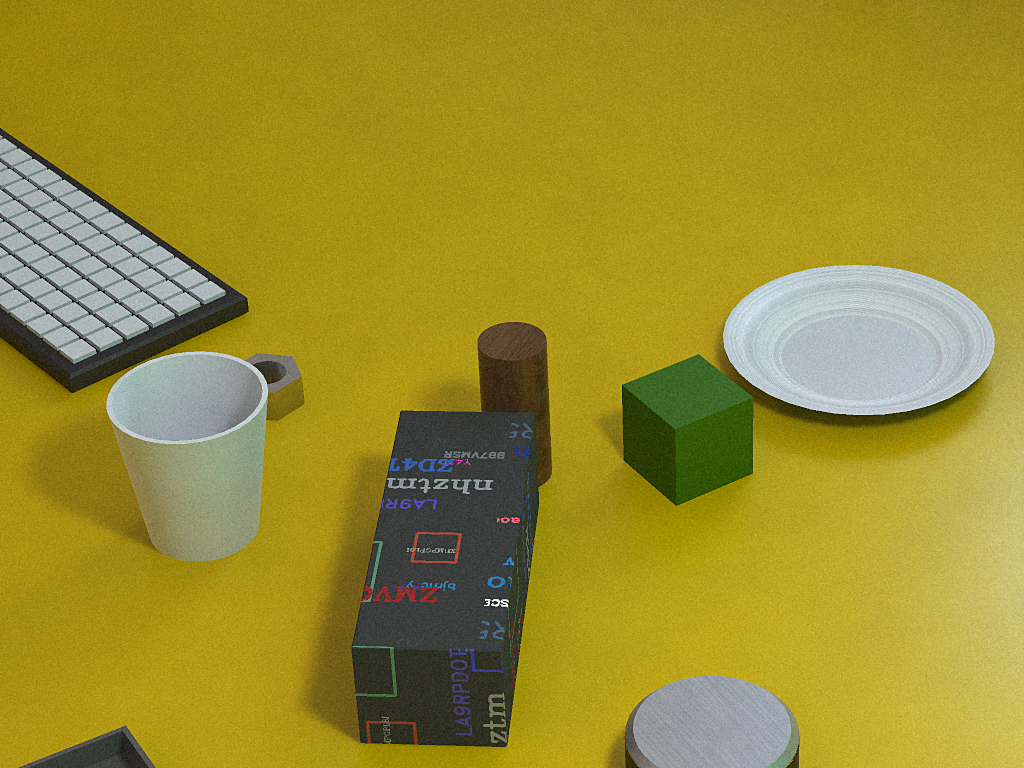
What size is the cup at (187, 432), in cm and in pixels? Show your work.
Physical span ~ 11.5 cm
Edges: (187, 352), (187, 560)
Apparent span = 560 - 352 = 208 px
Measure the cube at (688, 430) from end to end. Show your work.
Physical span ~ 7.4 cm
Edges: (664, 368), (712, 489)
Apparent span = sqrt((712 - 664)**2 + (489 - 368)**2) = 130 px
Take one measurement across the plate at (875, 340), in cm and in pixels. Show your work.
Physical span ~ 15.9 cm
Edges: (724, 340), (994, 340)
Apparent span = 994 - 724 = 270 px
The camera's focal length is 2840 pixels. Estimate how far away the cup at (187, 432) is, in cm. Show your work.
Depth = focal length * physical span / apparent span = 2840 * 11.5 / 208 = 157.0 cm
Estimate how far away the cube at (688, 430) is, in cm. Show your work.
Depth = focal length * physical span / apparent span = 2840 * 7.4 / 130 = 161.7 cm
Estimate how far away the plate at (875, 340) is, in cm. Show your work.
Depth = focal length * physical span / apparent span = 2840 * 15.9 / 270 = 167.2 cm
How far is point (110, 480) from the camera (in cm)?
163.0
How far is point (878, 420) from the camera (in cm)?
164.6
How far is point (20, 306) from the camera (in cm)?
175.9
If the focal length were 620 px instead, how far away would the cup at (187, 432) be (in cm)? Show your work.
Depth = focal length * physical span / apparent span = 620 * 11.5 / 208 = 34.3 cm
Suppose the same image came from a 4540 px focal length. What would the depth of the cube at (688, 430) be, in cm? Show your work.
Depth = focal length * physical span / apparent span = 4540 * 7.4 / 130 = 258.4 cm
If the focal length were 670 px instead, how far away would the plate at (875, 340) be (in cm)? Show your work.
Depth = focal length * physical span / apparent span = 670 * 15.9 / 270 = 39.5 cm
